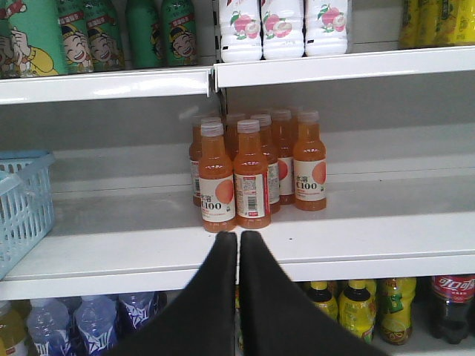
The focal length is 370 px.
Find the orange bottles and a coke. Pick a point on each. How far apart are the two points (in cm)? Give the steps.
Orange bottles: at (252, 174), depth ≈ 64.4 cm
Coke: at (449, 307), depth ≈ 73.8 cm
Offset in the image plane ≈ 47.9 cm
Depth offset = 73.8 - 64.4 = 9.4 cm
Straight-line distance = sqrt(offset in the image plane^2 + depth offset^2) = sqrt(47.9^2 + 9.4^2) = 48.8 cm
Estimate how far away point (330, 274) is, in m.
0.562
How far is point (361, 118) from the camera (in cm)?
85.1
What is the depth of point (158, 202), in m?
0.830
